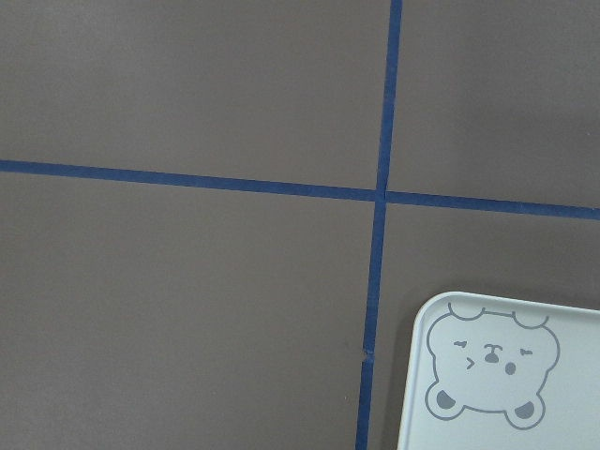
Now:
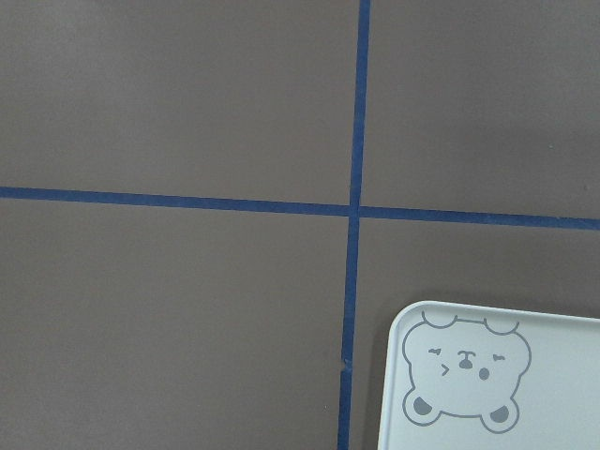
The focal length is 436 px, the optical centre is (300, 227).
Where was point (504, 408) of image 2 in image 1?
[530, 404]
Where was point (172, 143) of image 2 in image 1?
[192, 120]
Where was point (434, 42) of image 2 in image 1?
[470, 20]
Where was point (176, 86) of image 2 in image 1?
[197, 59]
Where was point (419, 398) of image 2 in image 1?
[442, 392]
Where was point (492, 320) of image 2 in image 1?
[521, 313]
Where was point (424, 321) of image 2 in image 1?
[450, 312]
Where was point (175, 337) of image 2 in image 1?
[191, 322]
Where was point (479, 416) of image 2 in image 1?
[503, 412]
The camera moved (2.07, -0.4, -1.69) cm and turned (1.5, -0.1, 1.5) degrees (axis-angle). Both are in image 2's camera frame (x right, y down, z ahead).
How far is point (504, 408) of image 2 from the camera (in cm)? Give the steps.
In image 1: (530, 404)
Lens distortion: small
With the camera's turn undone = (530, 404) rotated by (-1.5, 0.1, -1.5) degrees = (538, 411)
Disparity in x = 538 − 504 = 34 px
Pixels from centre = 538 − 300 = 238 px
Depth = (focal length × move right − pixels from centre × move ahead) / disparity = (436 × 2.07 − 238 × (-1.69)) / 34 = (902.52 − (-402.22)) / 34 = 1304.74 / 34 = 38.4 cm
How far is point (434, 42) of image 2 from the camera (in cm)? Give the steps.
In image 1: (470, 20)
Lens distortion: small
With the camera's turn undone = (470, 20) rotated by (-1.5, 0.1, -1.5) degrees = (464, 29)
Disparity in x = 464 − 434 = 30 px
Pixels from centre = 464 − 300 = 164 px
Depth = (focal length × move right − pixels from centre × move ahead) / disparity = (436 × 2.07 − 164 × (-1.69)) / 30 = (902.52 − (-277.16)) / 30 = 1179.68 / 30 = 39.3 cm
